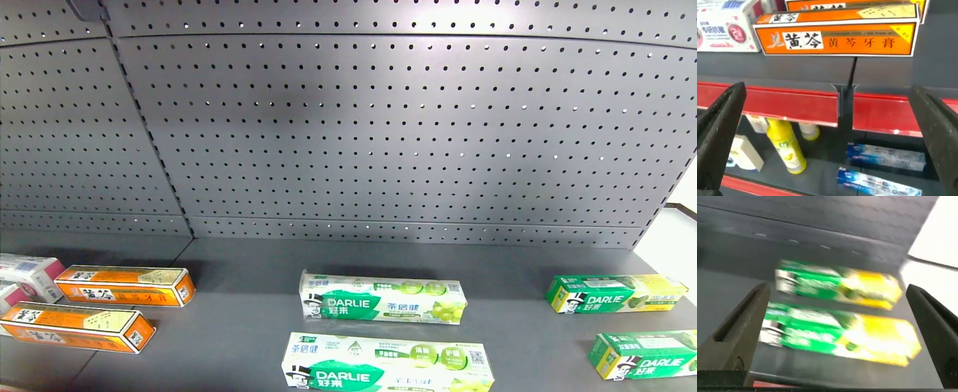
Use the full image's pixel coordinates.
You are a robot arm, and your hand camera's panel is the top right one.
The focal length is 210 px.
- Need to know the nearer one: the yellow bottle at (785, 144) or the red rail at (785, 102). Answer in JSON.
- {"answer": "red rail"}
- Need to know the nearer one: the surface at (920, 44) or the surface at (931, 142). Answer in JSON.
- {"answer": "surface at (931, 142)"}
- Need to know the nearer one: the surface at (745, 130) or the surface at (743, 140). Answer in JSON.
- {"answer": "surface at (743, 140)"}
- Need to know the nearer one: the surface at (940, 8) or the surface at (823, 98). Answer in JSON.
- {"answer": "surface at (823, 98)"}
